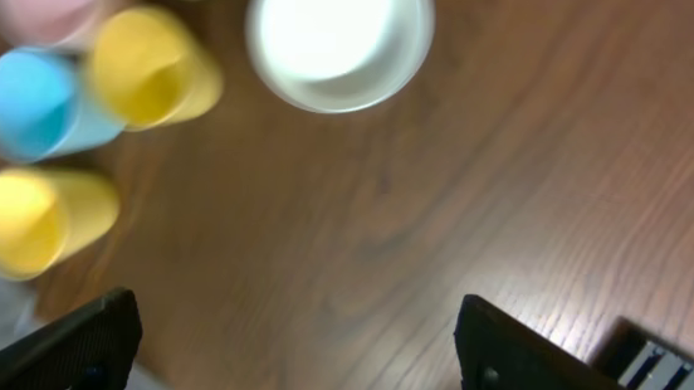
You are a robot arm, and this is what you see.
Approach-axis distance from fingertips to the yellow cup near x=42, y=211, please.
8.8 inches
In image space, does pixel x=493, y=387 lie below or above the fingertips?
below
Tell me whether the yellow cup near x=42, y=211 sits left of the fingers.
yes
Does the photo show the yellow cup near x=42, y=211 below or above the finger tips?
above
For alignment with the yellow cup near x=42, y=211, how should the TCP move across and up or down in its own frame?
left: 8.3 inches, down: 3.8 inches
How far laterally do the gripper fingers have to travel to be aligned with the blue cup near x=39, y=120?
left: 7.7 inches
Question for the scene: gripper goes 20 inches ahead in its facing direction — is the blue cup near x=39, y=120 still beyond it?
no
